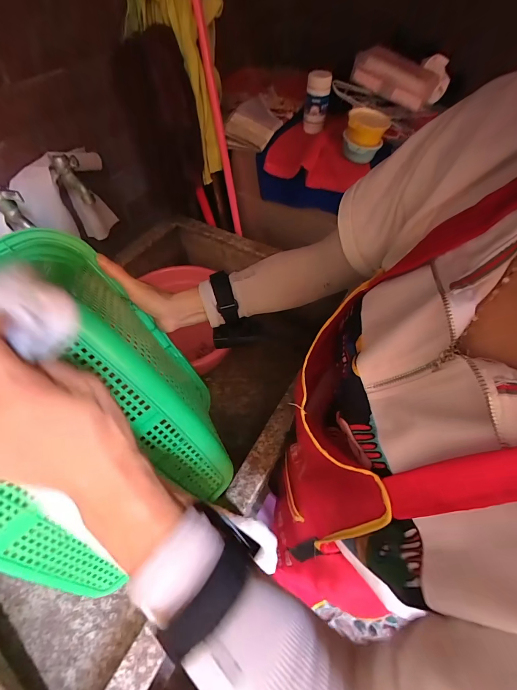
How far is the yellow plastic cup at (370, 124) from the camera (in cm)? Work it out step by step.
Endpoints: (346, 125), (390, 125)
True span ~ 9.4 cm
Span in pixels = 390 - 346 = 44 px
Focal length ~ 310 px
Depth = focal length * true span / span in pixels = 310 * 9.4 / 44 = 66.2 cm
